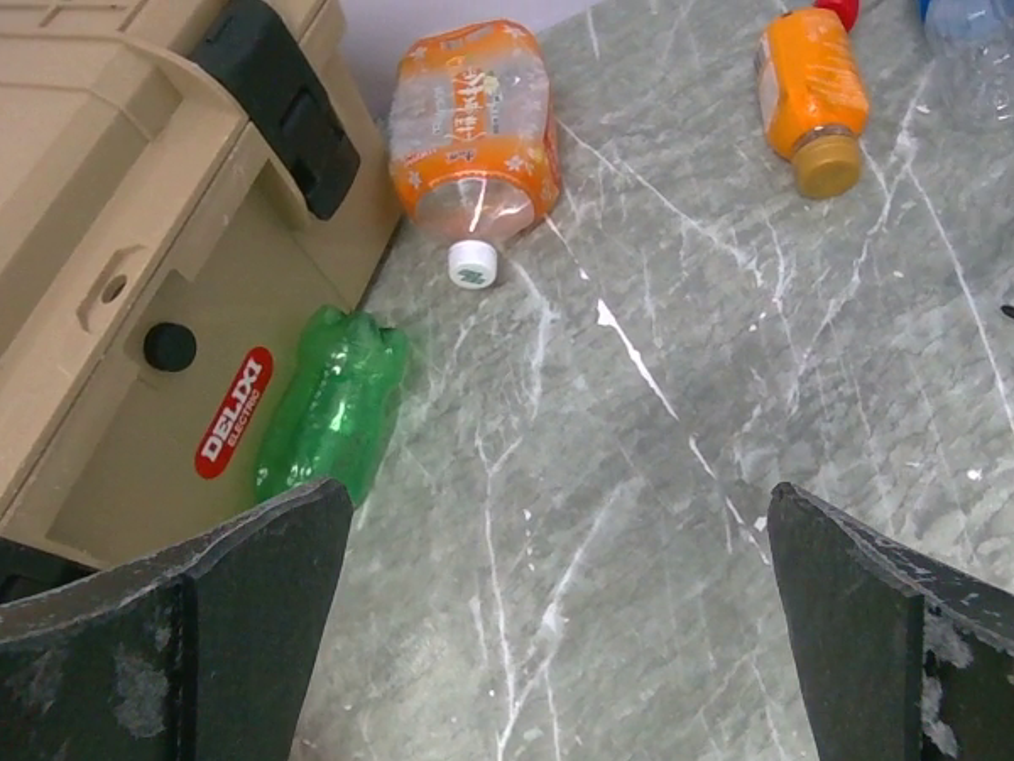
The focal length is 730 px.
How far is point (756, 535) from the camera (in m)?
0.383
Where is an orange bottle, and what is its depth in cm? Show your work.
Location: (810, 82)
Endpoints: (763, 111), (866, 94)
Apparent span = sqrt((866 - 763)^2 + (111 - 94)^2) = 104 px
Physical span: about 6.4 cm
Depth = focal length * physical span / apparent span = 730 * 6.4 / 104 = 44.9 cm
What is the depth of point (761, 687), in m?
0.350
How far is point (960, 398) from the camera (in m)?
0.396
